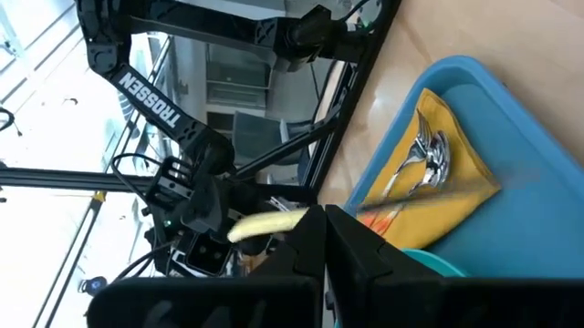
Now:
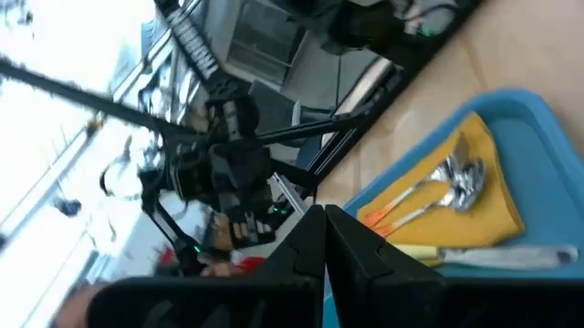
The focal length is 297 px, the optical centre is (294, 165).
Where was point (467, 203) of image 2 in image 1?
[444, 176]
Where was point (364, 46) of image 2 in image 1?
[315, 53]
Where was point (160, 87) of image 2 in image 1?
[151, 145]
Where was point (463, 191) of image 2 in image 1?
[437, 166]
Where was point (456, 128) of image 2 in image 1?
[415, 108]
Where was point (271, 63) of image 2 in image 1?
[249, 91]
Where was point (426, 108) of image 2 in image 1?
[388, 95]
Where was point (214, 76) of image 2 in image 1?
[179, 124]
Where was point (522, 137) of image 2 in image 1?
[474, 99]
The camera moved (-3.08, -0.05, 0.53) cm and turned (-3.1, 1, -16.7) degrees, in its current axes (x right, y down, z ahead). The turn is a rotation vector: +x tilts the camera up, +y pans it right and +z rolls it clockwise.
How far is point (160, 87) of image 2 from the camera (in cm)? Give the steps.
Same point in image 1: (151, 145)
Lens distortion: small
With the camera's turn undone = (151, 145) rotated by (3.1, -1, 16.7) degrees = (158, 87)
Shift in x = 158 - 160 = -2 px, too small to triangulate
Depth by eye: about 357.1 cm
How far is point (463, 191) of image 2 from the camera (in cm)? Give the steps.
Same point in image 1: (437, 166)
Lens distortion: small
With the camera's turn undone = (437, 166) rotated by (3.1, -1, 16.7) degrees = (426, 190)
Shift in x = 426 - 463 = -37 px
Pixels from centre = 426 - 294 = 132 px
Depth = (focal length * move right - pixels from centre * move ahead) / shift = (297 * (-3.08) - 132 * 0.53) / (-37) = (-914.76 - 69.96) / (-37) = -984.72 / (-37) = 26.6 cm
